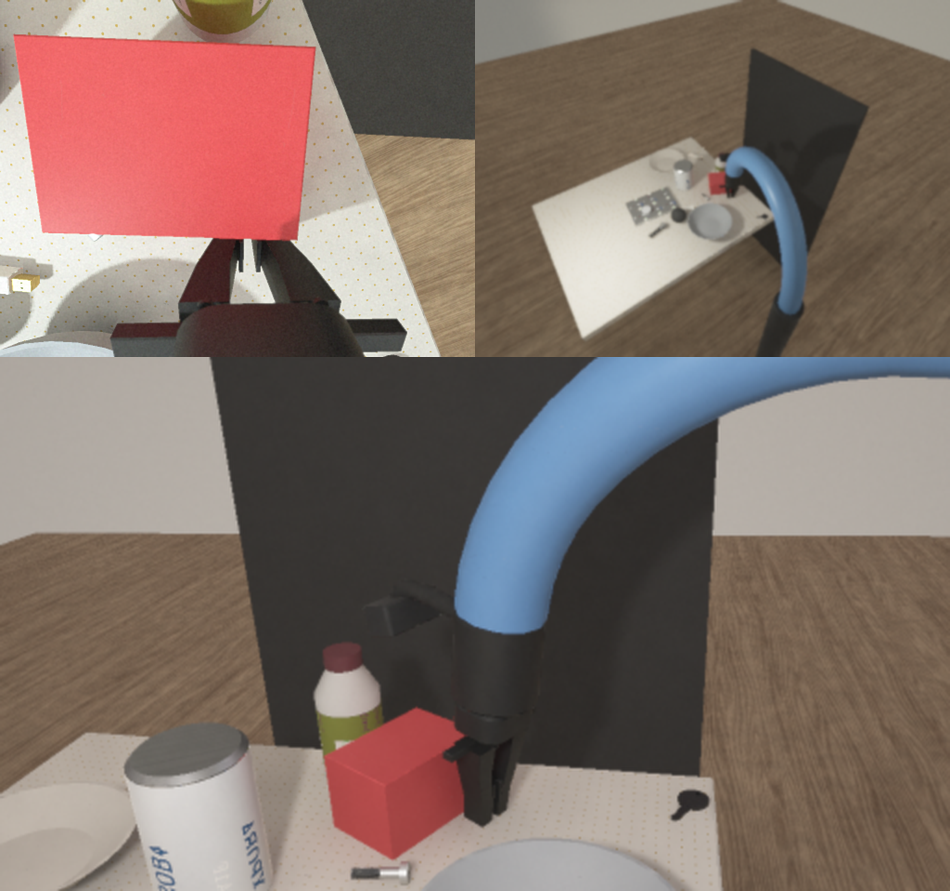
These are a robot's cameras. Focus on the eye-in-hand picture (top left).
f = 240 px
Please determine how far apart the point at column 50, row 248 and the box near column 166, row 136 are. ~5.4 in.
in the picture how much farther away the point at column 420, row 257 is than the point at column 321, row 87 ~42.1 in.
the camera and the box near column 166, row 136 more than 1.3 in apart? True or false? True.
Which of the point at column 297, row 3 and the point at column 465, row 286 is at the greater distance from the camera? The point at column 465, row 286.
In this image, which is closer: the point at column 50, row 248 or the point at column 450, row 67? The point at column 50, row 248.
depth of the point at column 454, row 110 ~18.8 in.
